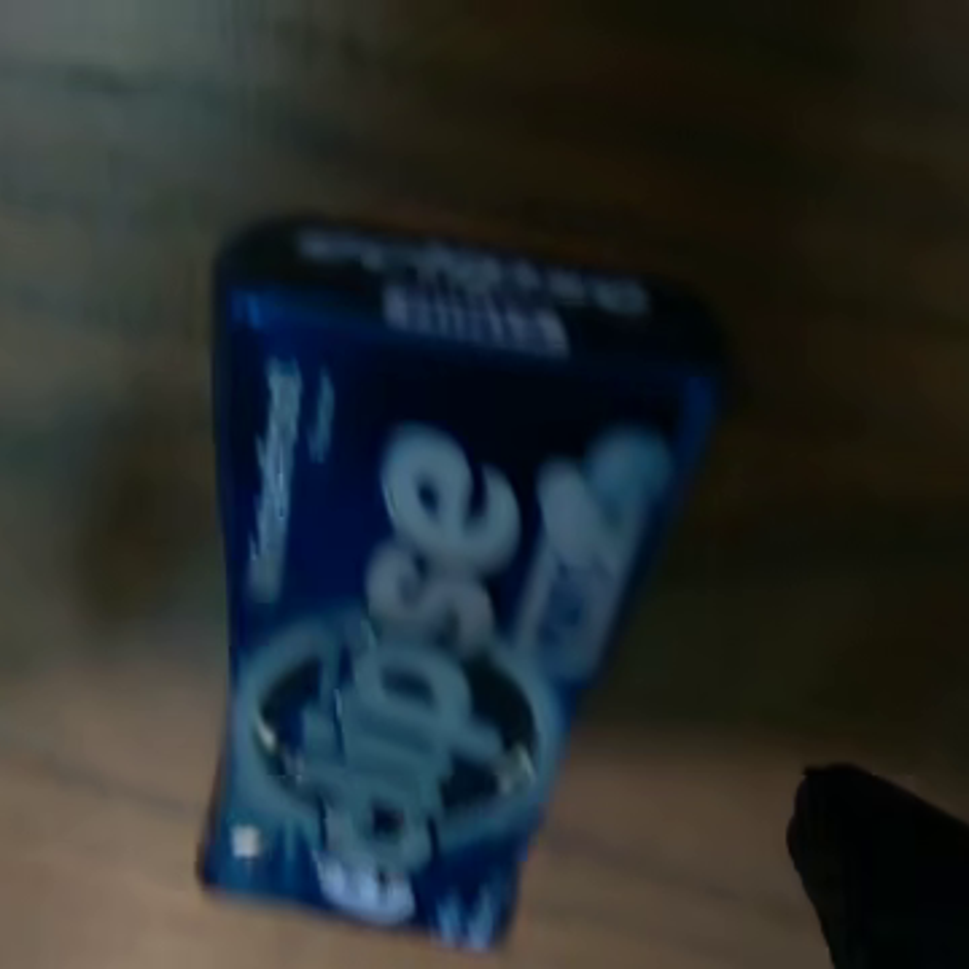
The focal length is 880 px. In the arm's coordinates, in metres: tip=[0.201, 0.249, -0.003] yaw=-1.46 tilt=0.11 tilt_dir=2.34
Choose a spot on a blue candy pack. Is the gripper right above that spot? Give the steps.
Blue candy pack: pixel (453, 671)
Going straight down, the gripper lands at: (396, 763)
Error right in the picture: about 0.006 m
Error up in the picture: about 0.018 m
Picture right, in the arm's axes = (cos(yaw), sin(yaw)) = (cos(-1.46), sin(-1.46)) = (0.111, -0.994)
Picture up, in the arm's axes = (-sin(yaw), cos(yaw)) = (0.994, 0.111)
Move = error right * picture right + error up * picture up = 0.006 * (0.111, -0.994) + 0.018 * (0.994, 0.111) = (0.019, -0.004) m
Target = tip + move = (0.201, 0.249) + (0.019, -0.004) = (0.220, 0.245) m
Distance to move = sqrt(0.019^2 + (-0.004)^2) = 0.019 m
Lined up (within 0.02 m)? 0.019 < 0.02, so yes
